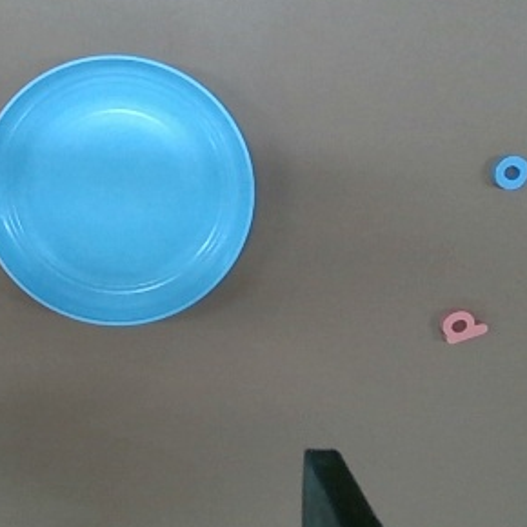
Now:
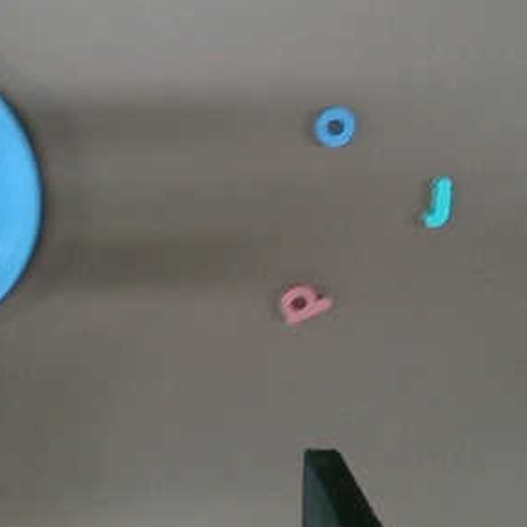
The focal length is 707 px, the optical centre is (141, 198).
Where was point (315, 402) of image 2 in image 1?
[460, 419]
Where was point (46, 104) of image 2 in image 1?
[266, 129]
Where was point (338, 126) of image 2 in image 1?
[515, 172]
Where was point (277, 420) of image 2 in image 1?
[423, 432]
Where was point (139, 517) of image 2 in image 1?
[285, 509]
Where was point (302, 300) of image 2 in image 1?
[462, 324]
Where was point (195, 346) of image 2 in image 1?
[360, 355]
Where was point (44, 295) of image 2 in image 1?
[235, 296]
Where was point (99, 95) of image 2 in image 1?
[310, 126]
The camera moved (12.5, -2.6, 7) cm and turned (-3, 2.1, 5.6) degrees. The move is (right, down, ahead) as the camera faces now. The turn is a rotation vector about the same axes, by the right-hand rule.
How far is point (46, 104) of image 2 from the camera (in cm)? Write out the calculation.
In image 1: (266, 129)
Lens distortion: small
With the camera's turn undone = (266, 129) rotated by (3, -2.1, -5.6) degrees = (231, 81)
Parallax in x = 231 - 46 = 185 px
Pixels from centre = 231 - 141 = 90 px
Depth = (focal length · move right - pixels from centre · move ahead) / parallax = (707 · 12.5 - 90 · 7) / 185 = (8837.5 - 630) / 185 = 8207.5 / 185 = 44.4 cm
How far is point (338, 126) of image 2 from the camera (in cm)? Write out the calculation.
In image 1: (515, 172)
Lens distortion: small
With the camera's turn undone = (515, 172) rotated by (3, -2.1, -5.6) degrees = (478, 101)
Parallax in x = 478 - 338 = 140 px
Pixels from centre = 478 - 141 = 337 px
Depth = (focal length · move right - pixels from centre · move ahead) / parallax = (707 · 12.5 - 337 · 7) / 140 = (8837.5 - 2359) / 140 = 6478.5 / 140 = 46.3 cm
